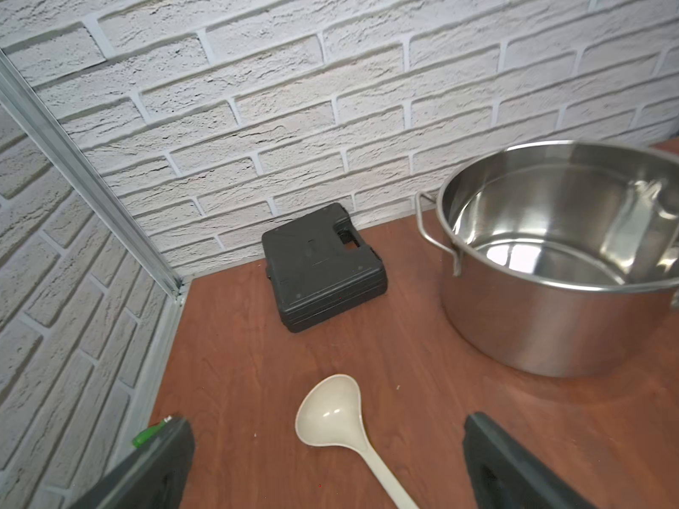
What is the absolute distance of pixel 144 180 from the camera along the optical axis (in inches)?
21.64

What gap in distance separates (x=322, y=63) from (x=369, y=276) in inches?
13.48

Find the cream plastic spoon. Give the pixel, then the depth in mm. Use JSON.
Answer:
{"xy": [330, 414], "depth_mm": 369}

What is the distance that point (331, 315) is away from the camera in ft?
1.581

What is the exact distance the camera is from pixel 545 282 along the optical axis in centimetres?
26.3

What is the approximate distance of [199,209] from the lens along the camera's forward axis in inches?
23.72

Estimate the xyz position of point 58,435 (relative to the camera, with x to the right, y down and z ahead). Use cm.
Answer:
(-36.7, 22.2, 35.3)

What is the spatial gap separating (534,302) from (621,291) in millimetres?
61

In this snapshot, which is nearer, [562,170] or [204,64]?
[562,170]

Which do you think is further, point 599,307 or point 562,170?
point 562,170

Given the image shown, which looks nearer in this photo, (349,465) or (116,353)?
(349,465)

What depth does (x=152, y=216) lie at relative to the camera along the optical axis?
1.959ft

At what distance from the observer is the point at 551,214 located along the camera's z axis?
18.17 inches

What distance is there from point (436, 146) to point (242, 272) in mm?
482

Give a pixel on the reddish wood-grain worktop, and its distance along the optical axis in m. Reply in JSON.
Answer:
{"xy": [245, 353], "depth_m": 0.477}

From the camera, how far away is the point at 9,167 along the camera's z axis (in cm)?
39.9

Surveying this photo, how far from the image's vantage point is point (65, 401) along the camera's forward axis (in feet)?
1.227

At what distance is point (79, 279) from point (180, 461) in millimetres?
533

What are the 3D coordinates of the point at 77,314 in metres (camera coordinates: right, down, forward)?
(-0.415, 0.089, 0.436)
